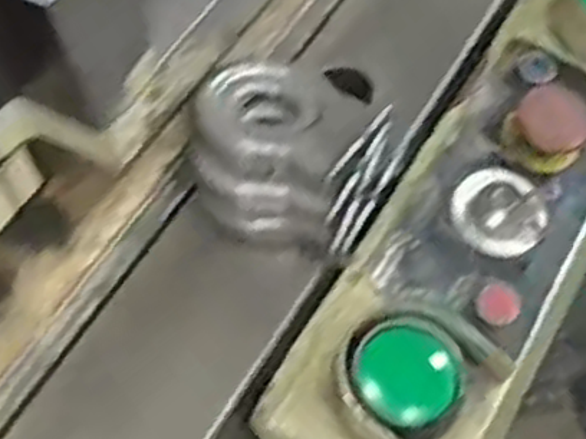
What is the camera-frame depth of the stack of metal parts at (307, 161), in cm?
65.5
